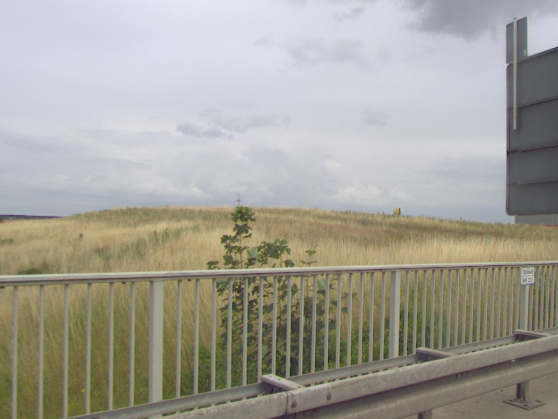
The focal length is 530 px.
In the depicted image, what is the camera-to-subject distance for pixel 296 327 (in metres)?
10.3

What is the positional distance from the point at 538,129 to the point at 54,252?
24.8 m

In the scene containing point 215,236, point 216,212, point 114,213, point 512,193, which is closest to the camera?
point 512,193

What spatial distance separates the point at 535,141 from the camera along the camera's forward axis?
11.8m

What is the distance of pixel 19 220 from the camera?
61858mm

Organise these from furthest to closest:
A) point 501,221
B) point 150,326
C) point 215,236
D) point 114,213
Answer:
point 114,213
point 501,221
point 215,236
point 150,326

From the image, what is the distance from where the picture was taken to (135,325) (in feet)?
45.3

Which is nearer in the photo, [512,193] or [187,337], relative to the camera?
[187,337]

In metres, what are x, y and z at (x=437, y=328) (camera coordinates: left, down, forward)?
(-2.20, 1.58, 7.14)

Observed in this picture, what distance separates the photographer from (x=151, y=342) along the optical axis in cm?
1159

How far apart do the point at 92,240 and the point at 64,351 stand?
67.1 ft

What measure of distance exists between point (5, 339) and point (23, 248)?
22235 millimetres

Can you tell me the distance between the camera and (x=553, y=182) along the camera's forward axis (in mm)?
11279

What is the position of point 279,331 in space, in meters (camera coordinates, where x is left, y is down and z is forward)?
(-0.01, 2.37, 10.72)

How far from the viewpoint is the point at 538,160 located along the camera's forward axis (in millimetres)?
11674

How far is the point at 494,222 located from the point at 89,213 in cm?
4314

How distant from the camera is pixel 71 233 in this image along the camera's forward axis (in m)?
40.4

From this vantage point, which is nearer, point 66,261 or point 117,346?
point 117,346

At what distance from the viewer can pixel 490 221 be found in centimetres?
4322

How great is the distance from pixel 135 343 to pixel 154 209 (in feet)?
149

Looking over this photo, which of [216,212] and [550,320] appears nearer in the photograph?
[550,320]

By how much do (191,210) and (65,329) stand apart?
38.3m

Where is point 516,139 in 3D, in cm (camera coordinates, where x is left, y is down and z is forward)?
(-564, -160, 1226)
